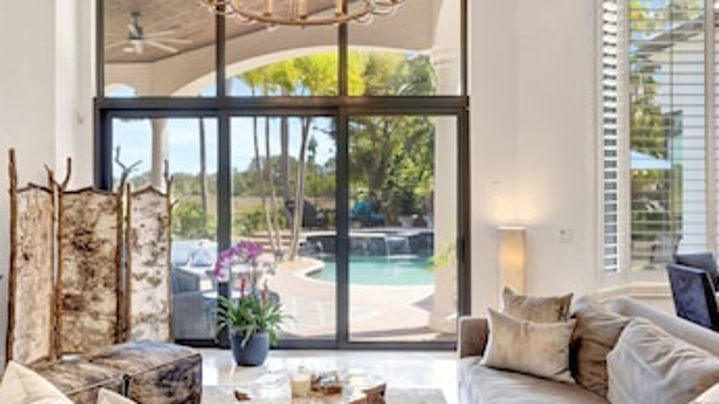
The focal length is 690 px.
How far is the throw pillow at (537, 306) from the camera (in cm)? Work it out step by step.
Endpoints: (502, 302), (569, 309)
Physical size ≈ 37.6 cm
Size in pixels = √((569 − 502)² + (309 − 302)²) = 67 px
Depth = focal length × physical size / size in pixels = 690 × 37.6 / 67 = 387.2 cm
